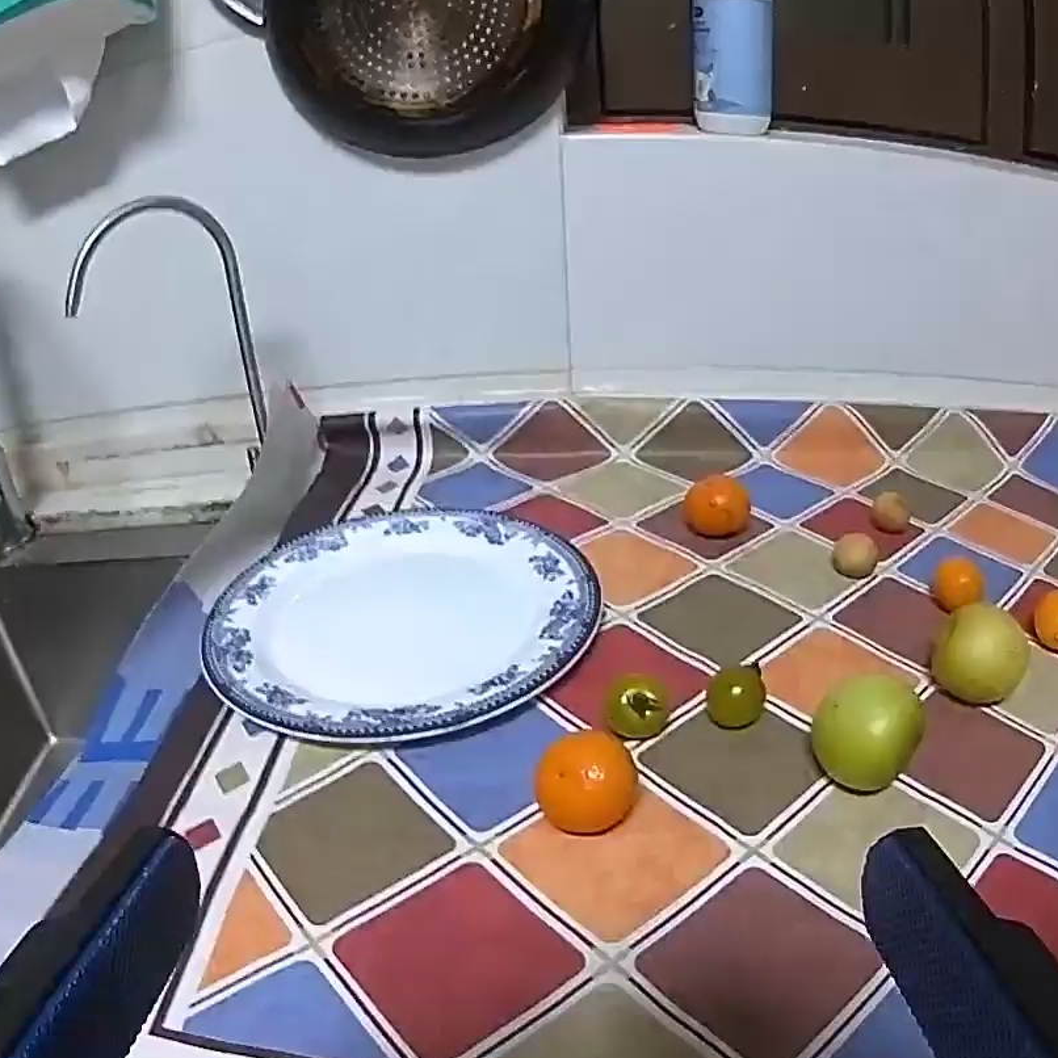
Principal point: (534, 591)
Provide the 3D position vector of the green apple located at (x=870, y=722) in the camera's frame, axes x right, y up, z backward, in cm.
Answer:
13.8, -4.8, -30.4
